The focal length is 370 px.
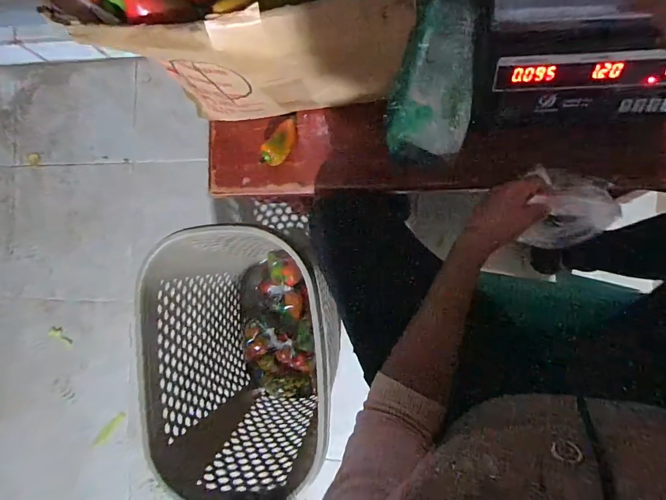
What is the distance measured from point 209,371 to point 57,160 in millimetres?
746

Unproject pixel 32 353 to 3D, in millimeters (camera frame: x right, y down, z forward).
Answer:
(-844, 292, 1061)

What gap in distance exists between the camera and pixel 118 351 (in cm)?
122.1

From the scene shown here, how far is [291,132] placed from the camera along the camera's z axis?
0.54m

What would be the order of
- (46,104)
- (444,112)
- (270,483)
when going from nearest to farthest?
(444,112)
(270,483)
(46,104)

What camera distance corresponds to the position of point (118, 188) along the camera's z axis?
115.4 cm

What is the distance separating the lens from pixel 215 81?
405 mm

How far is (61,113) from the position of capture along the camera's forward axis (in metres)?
1.02

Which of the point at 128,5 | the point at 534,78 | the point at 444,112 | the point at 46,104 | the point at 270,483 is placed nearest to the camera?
the point at 128,5

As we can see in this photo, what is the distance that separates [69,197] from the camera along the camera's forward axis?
41.92 inches

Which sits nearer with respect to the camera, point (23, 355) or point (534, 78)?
point (534, 78)

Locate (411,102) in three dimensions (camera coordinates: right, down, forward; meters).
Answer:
(0.111, -0.208, 0.521)

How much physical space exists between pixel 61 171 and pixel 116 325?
0.49 metres

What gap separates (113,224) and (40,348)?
40.0 cm

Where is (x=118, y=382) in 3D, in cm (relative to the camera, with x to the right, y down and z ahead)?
(-71.2, 44.3, 124.9)

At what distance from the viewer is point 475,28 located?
471 mm

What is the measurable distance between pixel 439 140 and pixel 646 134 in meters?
0.25

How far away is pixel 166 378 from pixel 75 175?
72.8 cm

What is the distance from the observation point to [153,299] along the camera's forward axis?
63.7 centimetres

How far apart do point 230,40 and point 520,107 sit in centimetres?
37.5

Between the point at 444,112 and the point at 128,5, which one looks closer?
the point at 128,5

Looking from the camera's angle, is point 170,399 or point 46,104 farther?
point 46,104

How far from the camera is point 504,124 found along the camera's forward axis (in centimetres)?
50.0
